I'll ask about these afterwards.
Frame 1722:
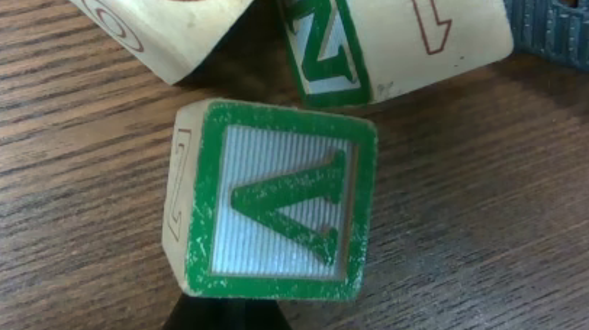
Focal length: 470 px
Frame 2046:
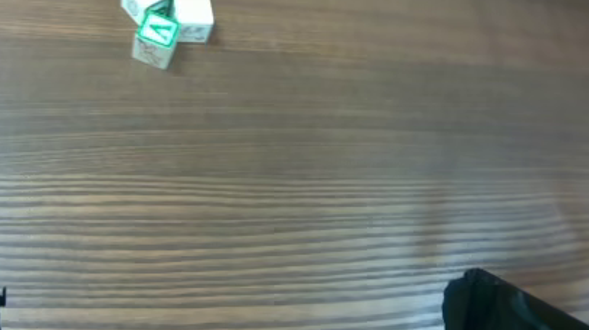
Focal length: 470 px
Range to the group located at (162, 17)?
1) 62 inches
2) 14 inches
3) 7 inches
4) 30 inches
2
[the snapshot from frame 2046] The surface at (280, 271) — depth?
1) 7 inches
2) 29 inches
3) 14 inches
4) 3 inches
3
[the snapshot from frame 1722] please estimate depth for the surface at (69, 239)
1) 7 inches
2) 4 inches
2
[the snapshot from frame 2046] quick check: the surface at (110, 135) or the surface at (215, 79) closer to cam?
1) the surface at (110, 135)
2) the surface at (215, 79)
1
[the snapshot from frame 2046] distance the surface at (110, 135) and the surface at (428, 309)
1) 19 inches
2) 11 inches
2
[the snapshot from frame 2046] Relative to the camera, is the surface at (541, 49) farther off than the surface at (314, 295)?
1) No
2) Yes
2
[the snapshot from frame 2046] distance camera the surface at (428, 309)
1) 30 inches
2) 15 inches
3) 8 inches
2
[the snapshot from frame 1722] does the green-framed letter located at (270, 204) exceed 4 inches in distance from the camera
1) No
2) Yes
1
